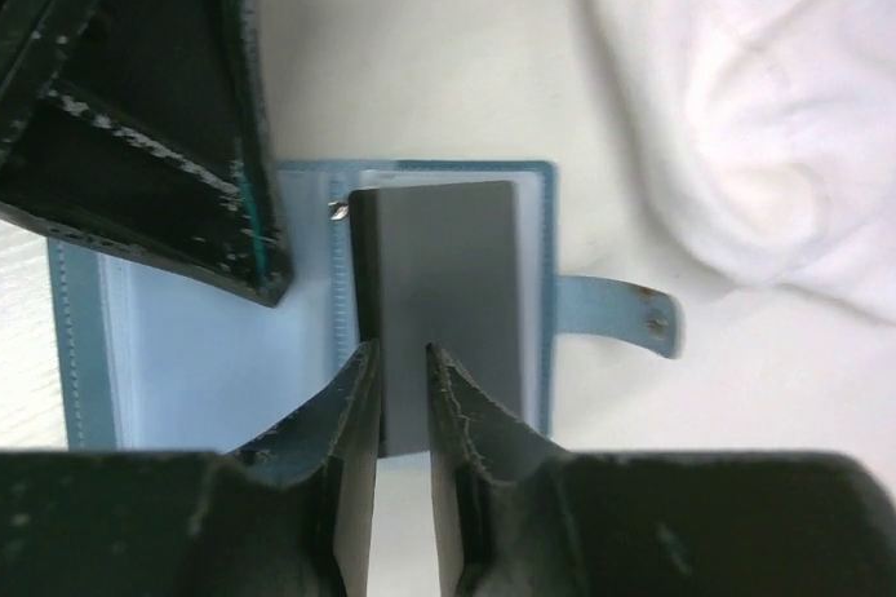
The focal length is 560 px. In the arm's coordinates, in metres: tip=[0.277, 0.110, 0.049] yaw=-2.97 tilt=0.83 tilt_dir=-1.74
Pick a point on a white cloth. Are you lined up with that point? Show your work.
White cloth: at (788, 79)
Where the gripper would land if lowered straight down: (375, 334)
Gap right in the image ≈ 0.134 m
Gap up in the image ≈ 0.081 m
Image right, in the arm's axes = (cos(yaw), sin(yaw)) = (cos(-2.97), sin(-2.97)) = (-0.985, -0.171)
Image up, in the arm's axes = (-sin(yaw), cos(yaw)) = (0.171, -0.985)
Move = gap right × image right + gap up × image up = 0.134 × (-0.985, -0.171) + 0.081 × (0.171, -0.985) = (-0.118, -0.103) m
New position = tip + move = (0.277, 0.110) + (-0.118, -0.103) = (0.159, 0.007) m
Length of the move = √((-0.118)² + (-0.103)²) = 0.157 m
Lined up (within 0.02 m)? 0.157 ≥ 0.02, so no
